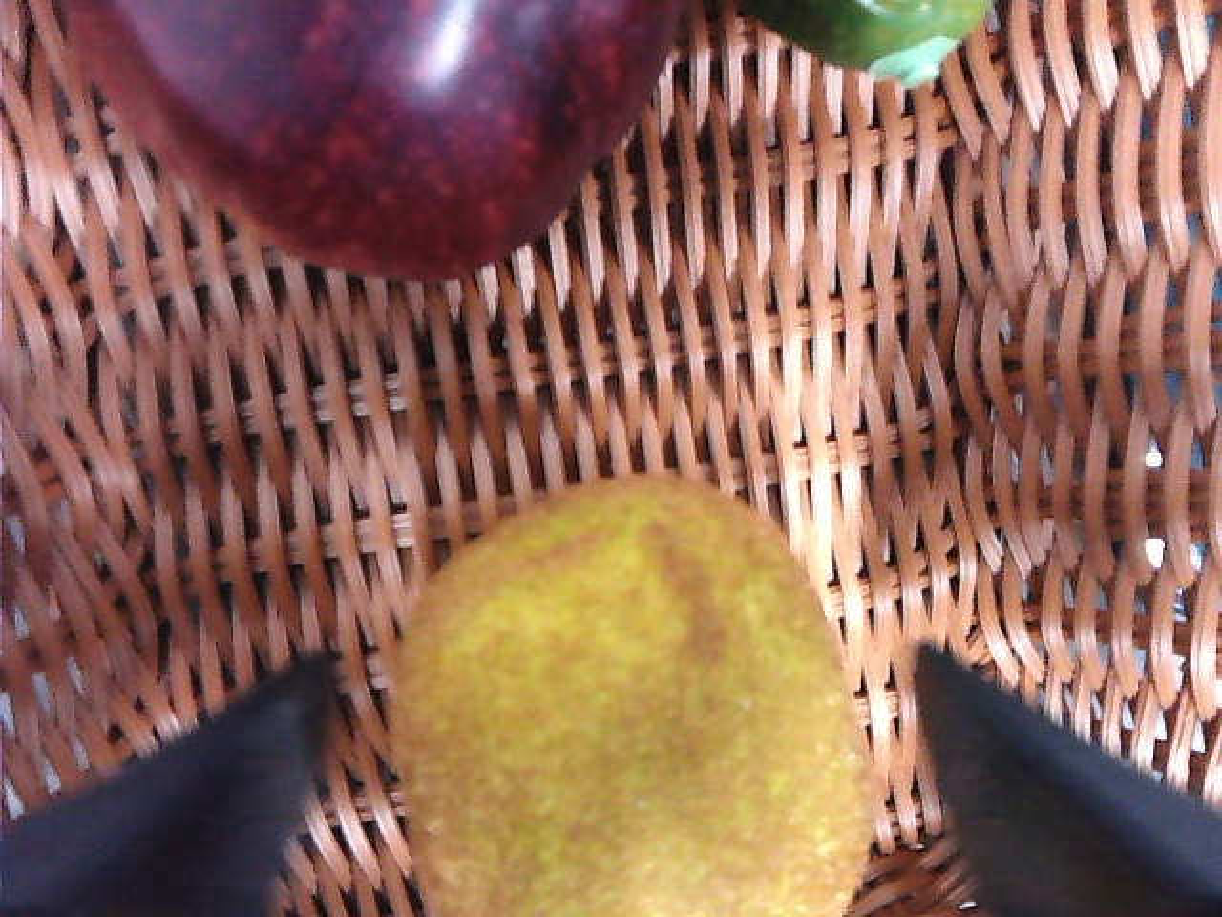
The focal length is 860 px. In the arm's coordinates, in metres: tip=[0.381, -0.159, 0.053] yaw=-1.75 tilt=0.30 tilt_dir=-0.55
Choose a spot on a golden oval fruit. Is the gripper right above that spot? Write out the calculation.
Golden oval fruit: pixel (631, 709)
Going straight down, the gripper lands at: (632, 668)
Error right in the picture ≈ -0.003 m
Error up in the picture ≈ 0.005 m, after correcting for the viewing angle (in raw pixels, the point is below the landing spot)
Picture right, in the arm's axes = (cos(yaw), sin(yaw)) = (cos(-1.75), sin(-1.75)) = (-0.178, -0.984)
Picture up, in the arm's axes = (-sin(yaw), cos(yaw)) = (0.984, -0.178)
Move = error right × picture right + error up × picture up = -0.003 × (-0.178, -0.984) + 0.005 × (0.984, -0.178) = (0.005, 0.002) m
Target = tip + move = (0.381, -0.159) + (0.005, 0.002) = (0.386, -0.157) m
Length of the move = √(0.005² + 0.002²) = 0.005 m
Lined up (within 0.02 m)? 0.005 < 0.02, so yes
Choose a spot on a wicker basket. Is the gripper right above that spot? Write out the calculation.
Wicker basket: pixel (860, 383)
Going straight down, the gripper lands at: (632, 668)
Error right in the picture ≈ 0.038 m
Error up in the picture ≈ 0.040 m
Picture right, in the arm's axes = (cos(yaw), sin(yaw)) = (cos(-1.75), sin(-1.75)) = (-0.178, -0.984)
Picture up, in the arm's axes = (-sin(yaw), cos(yaw)) = (0.984, -0.178)
Move = error right × picture right + error up × picture up = 0.038 × (-0.178, -0.984) + 0.040 × (0.984, -0.178) = (0.033, -0.045) m
Target = tip + move = (0.381, -0.159) + (0.033, -0.045) = (0.414, -0.204) m
Length of the move = √(0.033² + (-0.045)²) = 0.056 m
Lined up (within 0.02 m)? 0.056 ≥ 0.02, so no
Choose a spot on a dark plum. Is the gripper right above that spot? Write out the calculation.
Dark plum: pixel (384, 115)
Going straight down, the gripper lands at: (632, 668)
Error right in the picture ≈ -0.026 m
Error up in the picture ≈ 0.063 m
Picture right, in the arm's axes = (cos(yaw), sin(yaw)) = (cos(-1.75), sin(-1.75)) = (-0.178, -0.984)
Picture up, in the arm's axes = (-sin(yaw), cos(yaw)) = (0.984, -0.178)
Move = error right × picture right + error up × picture up = -0.026 × (-0.178, -0.984) + 0.063 × (0.984, -0.178) = (0.067, 0.014) m
Target = tip + move = (0.381, -0.159) + (0.067, 0.014) = (0.448, -0.145) m
Length of the move = √(0.067² + 0.014²) = 0.068 m
Lined up (within 0.02 m)? 0.068 ≥ 0.02, so no
